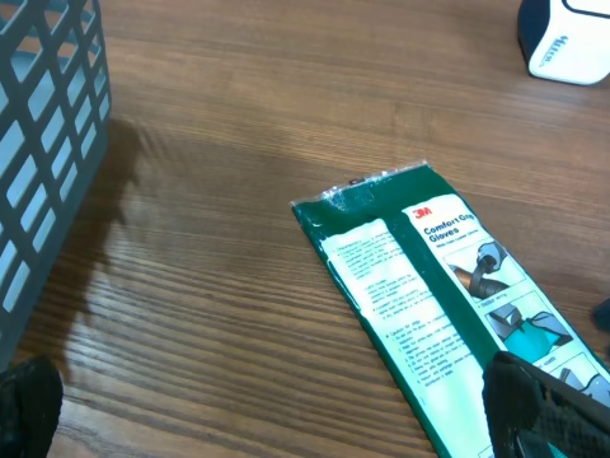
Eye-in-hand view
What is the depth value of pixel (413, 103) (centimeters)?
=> approximately 42 centimeters
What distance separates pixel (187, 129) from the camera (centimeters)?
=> approximately 35 centimeters
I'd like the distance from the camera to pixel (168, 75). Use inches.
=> approximately 15 inches
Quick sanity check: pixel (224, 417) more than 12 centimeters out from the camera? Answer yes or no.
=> yes
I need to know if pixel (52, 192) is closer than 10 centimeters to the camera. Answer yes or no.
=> no
